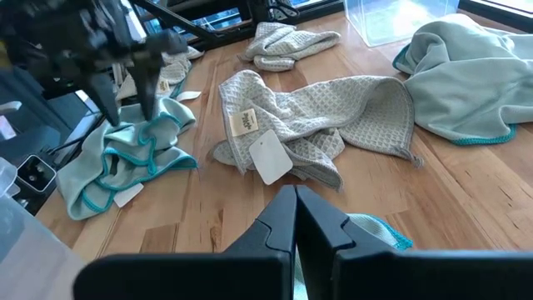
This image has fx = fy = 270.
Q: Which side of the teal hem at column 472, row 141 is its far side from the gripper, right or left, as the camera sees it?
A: right
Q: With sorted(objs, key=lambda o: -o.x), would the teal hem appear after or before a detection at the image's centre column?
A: before
